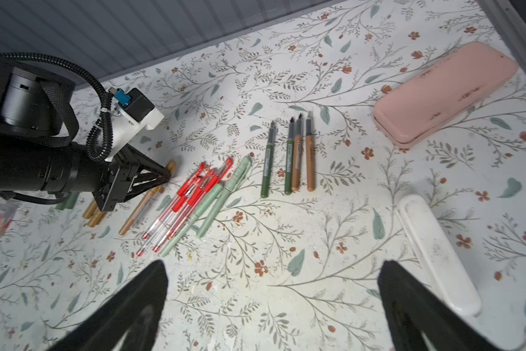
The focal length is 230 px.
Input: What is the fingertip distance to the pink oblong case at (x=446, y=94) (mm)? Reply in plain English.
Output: The Euclidean distance from the gripper fingertips to the pink oblong case at (x=446, y=94) is 308 mm.
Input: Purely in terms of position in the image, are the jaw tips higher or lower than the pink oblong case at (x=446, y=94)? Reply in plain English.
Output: In the image, the jaw tips appear lower than the pink oblong case at (x=446, y=94).
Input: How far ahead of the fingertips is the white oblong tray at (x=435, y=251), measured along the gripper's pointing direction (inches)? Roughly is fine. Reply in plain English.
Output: Ignoring sideways offset, the white oblong tray at (x=435, y=251) is ahead of the fingertips along the gripper's axis by 4 in.
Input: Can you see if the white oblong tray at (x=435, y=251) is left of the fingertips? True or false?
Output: False
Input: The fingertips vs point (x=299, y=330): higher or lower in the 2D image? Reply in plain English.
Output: In the 2D image, the fingertips appear higher than point (x=299, y=330).
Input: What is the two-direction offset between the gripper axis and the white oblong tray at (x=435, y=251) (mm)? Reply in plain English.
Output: In the gripper frame, pointing the fingers straight at the white oblong tray at (x=435, y=251) calls for a shift of 153 mm to the right and 96 mm down.
